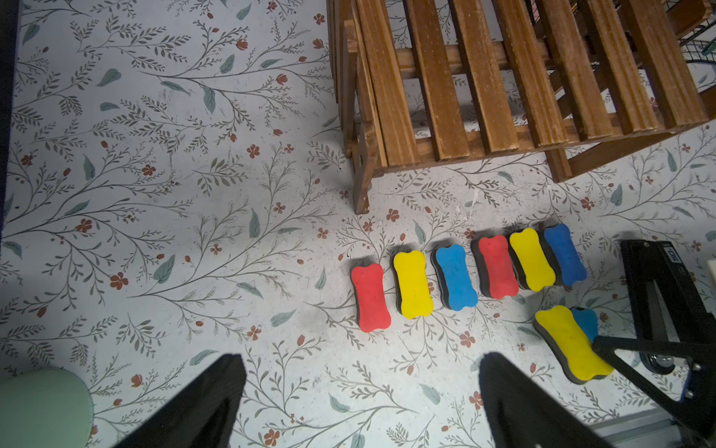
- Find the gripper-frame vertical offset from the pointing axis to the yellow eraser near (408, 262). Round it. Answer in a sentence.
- The up/down move of the end effector in its own frame that lines it up with the yellow eraser near (408, 262) is 8 cm down.
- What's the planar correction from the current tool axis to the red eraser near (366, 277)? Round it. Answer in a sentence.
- The sideways and vertical offset from the gripper's axis to the red eraser near (366, 277) is 1 cm to the right and 9 cm down.
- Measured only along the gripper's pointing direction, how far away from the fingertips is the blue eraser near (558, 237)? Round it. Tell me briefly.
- About 21 cm, forward only.
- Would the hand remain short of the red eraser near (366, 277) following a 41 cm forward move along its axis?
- no
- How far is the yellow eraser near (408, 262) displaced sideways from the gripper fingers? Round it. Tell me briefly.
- About 6 cm to the right, I think.
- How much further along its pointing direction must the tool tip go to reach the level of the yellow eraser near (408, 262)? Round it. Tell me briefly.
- Roughly 18 cm.
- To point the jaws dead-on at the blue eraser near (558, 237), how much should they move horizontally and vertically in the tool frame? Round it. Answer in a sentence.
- The alignment correction needed for the blue eraser near (558, 237) in the end effector's frame is 25 cm to the right and 7 cm down.
